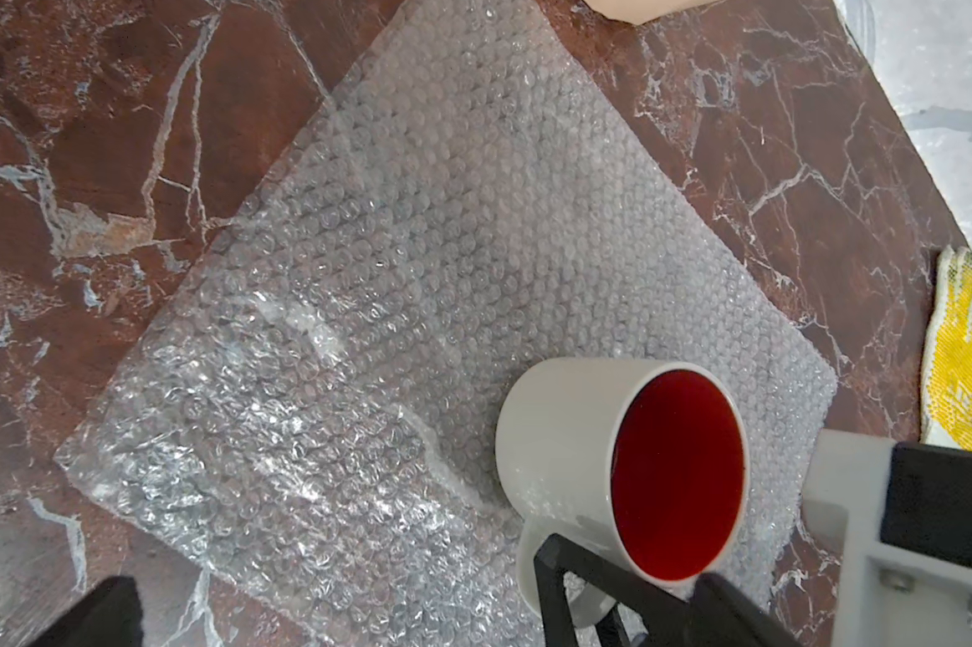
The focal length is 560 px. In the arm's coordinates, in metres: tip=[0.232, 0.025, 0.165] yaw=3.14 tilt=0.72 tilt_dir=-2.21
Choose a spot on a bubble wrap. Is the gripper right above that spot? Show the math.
Bubble wrap: at (437, 202)
Going straight down, the gripper lands at: (235, 447)
Error right in the image: about 0.096 m
Error up in the image: about 0.105 m
Image right, in the arm's axes = (cos(yaw), sin(yaw)) = (cos(3.14), sin(3.14)) = (-1.000, 0.002)
Image up, in the arm's axes = (-sin(yaw), cos(yaw)) = (-0.002, -1.000)
Move = error right * image right + error up * image up = 0.096 * (-1.000, 0.002) + 0.105 * (-0.002, -1.000) = (-0.096, -0.105) m
Goal = tip + move = (0.232, 0.025) + (-0.096, -0.105) = (0.136, -0.080) m
Distance to move = sqrt((-0.096)^2 + (-0.105)^2) = 0.142 m
Lined up (within 0.02 m)? 0.142 >= 0.02, so no
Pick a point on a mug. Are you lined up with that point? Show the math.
Mug: at (559, 445)
Going straight down, the gripper lands at: (235, 447)
Error right in the image: about 0.124 m
Error up in the image: about -0.002 m
Image right, in the arm's axes = (cos(yaw), sin(yaw)) = (cos(3.14), sin(3.14)) = (-1.000, 0.002)
Image up, in the arm's axes = (-sin(yaw), cos(yaw)) = (-0.002, -1.000)
Move = error right * image right + error up * image up = 0.124 * (-1.000, 0.002) + (-0.002) * (-0.002, -1.000) = (-0.124, 0.002) m
Goal = tip + move = (0.232, 0.025) + (-0.124, 0.002) = (0.108, 0.027) m
Distance to move = sqrt((-0.124)^2 + 0.002^2) = 0.124 m
Lined up (within 0.02 m)? 0.124 >= 0.02, so no
